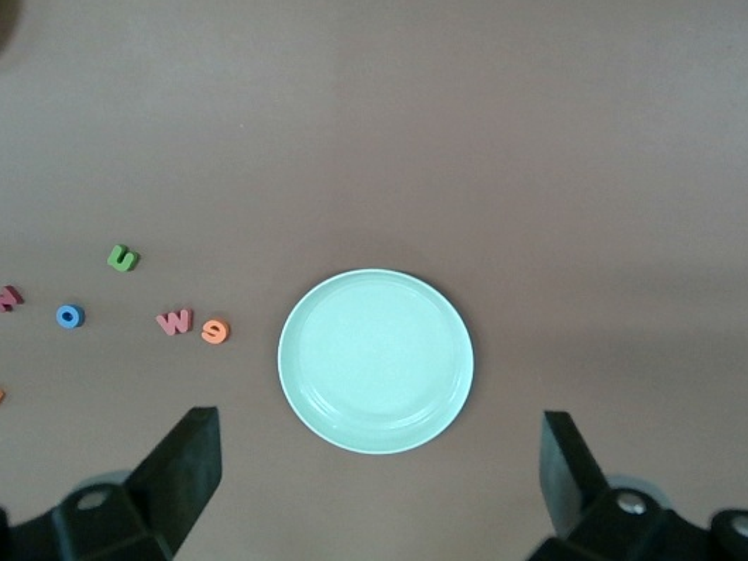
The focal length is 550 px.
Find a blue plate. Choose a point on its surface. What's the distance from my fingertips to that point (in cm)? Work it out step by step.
Where the fingertips would meet: at (385, 423), depth: about 16.4 cm
Blue plate: at (376, 360), depth: about 56.9 cm
Ahead = object depth - fingertip depth = 56.9 - 16.4 = 40.5 cm
Right of the fingertips: about -3.6 cm
Down from the fingertips: about 8.1 cm
Straight-line distance = sqrt(ahead^2 + right^2 + down^2) = sqrt(40.5^2 + (-3.6)^2 + 8.1^2) = 41.5 cm
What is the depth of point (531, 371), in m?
0.57
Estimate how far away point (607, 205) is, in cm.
54.0
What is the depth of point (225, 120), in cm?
54.5
